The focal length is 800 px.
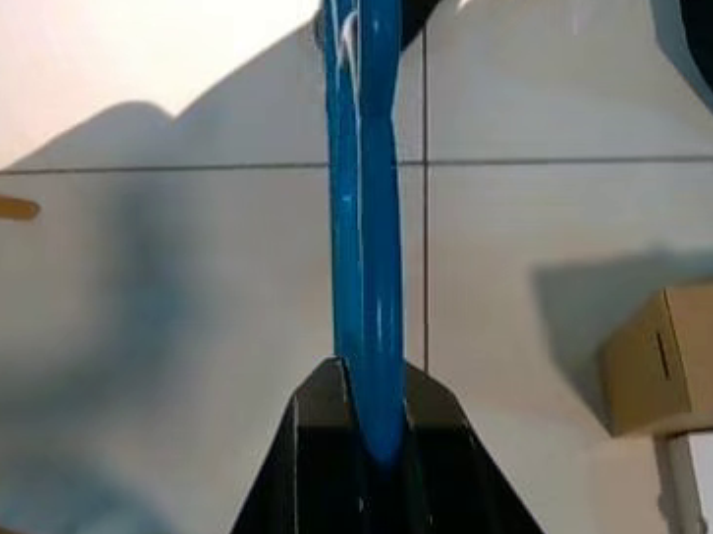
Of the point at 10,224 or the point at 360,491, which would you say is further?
the point at 10,224

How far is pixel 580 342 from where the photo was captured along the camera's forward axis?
70.4 centimetres

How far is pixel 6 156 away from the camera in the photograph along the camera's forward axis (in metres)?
0.82

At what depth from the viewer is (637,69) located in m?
0.79

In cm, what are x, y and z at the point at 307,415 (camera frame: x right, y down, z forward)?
(-0.5, 1.5, 8.0)

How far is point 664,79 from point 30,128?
2.107 feet

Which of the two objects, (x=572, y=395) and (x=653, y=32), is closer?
(x=572, y=395)

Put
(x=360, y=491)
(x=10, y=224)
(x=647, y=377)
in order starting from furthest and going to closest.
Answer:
(x=10, y=224), (x=647, y=377), (x=360, y=491)

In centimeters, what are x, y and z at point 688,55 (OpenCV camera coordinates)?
(31.6, -20.2, 78.5)

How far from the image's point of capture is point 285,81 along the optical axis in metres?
0.82

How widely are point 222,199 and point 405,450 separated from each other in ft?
2.37

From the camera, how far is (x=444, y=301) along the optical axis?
0.72 metres

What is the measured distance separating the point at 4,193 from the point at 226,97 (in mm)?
253

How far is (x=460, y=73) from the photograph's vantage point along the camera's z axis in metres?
0.80

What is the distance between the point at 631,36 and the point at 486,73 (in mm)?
144

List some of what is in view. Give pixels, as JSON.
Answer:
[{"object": "hanger", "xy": [366, 116]}]

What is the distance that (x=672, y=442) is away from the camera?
654mm

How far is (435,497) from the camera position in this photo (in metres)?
0.07
